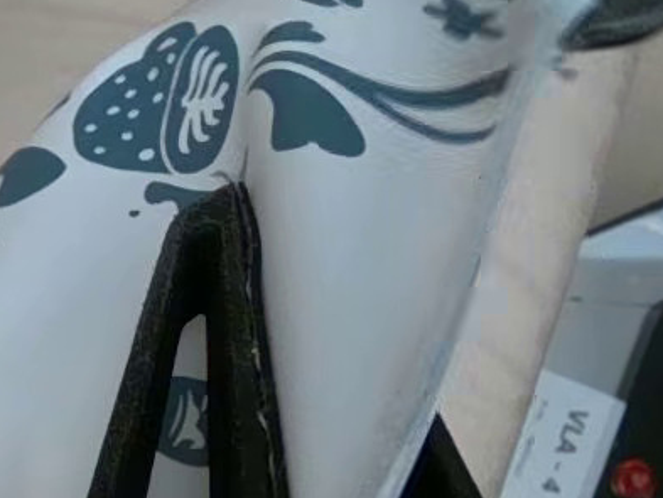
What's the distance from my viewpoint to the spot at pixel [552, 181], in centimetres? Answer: 30.3 cm.
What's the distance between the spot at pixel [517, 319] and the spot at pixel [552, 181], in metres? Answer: 0.038 m.
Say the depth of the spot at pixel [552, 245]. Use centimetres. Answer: 30.2 cm.
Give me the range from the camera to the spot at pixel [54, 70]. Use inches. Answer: 11.9 in.
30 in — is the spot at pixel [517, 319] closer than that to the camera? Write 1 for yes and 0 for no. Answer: 1
